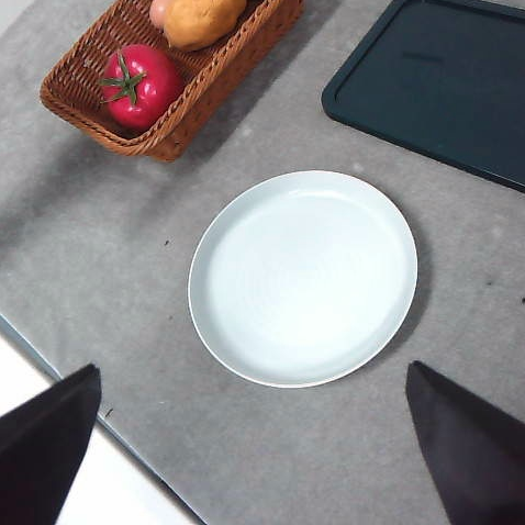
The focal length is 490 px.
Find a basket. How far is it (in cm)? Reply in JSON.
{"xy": [185, 101], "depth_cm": 45.0}
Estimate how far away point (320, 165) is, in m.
0.45
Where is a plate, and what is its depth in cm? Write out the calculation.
Location: (302, 278)
Opposite edges: (220, 361), (386, 196)
Apparent size = √((386 - 220)² + (361 - 196)²) = 234 px
Real size ≈ 18.4 cm
Depth = focal length · real size / apparent size = 490 · 18.4 / 234 = 38.5 cm
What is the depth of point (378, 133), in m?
0.43
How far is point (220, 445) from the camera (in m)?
0.37
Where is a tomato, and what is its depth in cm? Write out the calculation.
Location: (140, 86)
Opposite edges: (109, 114), (164, 54)
Apparent size = √((164 - 109)² + (114 - 54)²) = 81 px
Real size ≈ 8.3 cm
Depth = focal length · real size / apparent size = 490 · 8.3 / 81 = 50.2 cm
